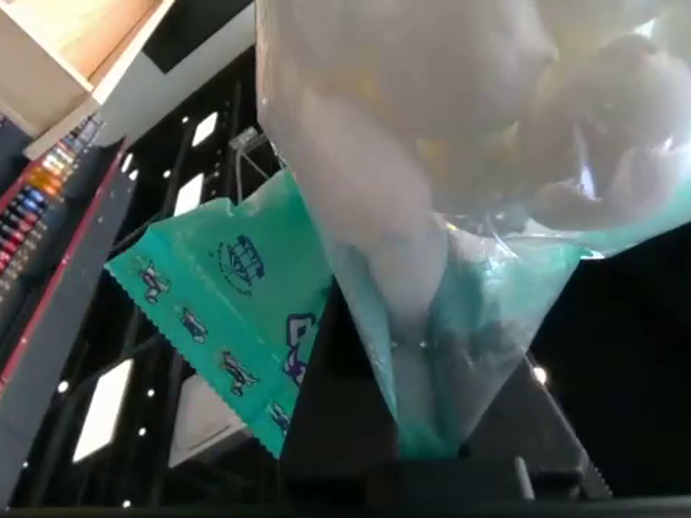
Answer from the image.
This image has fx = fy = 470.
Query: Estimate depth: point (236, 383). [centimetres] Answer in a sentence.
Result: Looking through the camera, point (236, 383) is about 12.5 centimeters away.
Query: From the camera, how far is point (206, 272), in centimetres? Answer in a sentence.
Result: From the lens, point (206, 272) is about 12.2 centimeters away.
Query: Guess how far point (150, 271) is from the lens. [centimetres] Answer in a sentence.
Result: From the lens, point (150, 271) is about 12.7 centimeters away.
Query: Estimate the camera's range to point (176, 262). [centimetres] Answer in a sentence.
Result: The image puts point (176, 262) at a depth of 12.3 centimeters.
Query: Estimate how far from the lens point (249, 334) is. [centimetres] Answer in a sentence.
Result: From the viewpoint of this photo, point (249, 334) is 12.0 centimeters away.
